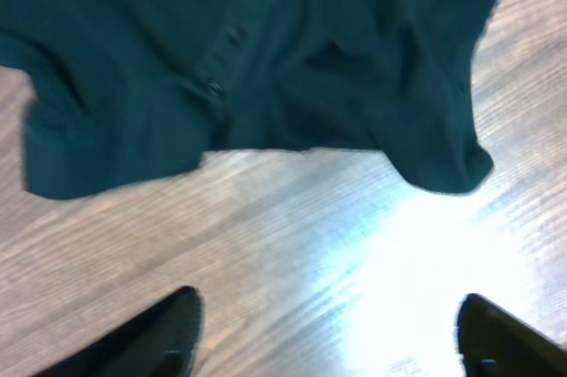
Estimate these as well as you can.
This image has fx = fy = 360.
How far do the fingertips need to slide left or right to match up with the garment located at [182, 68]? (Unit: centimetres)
left 10.6 centimetres
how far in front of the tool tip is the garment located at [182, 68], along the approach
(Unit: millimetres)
190 millimetres
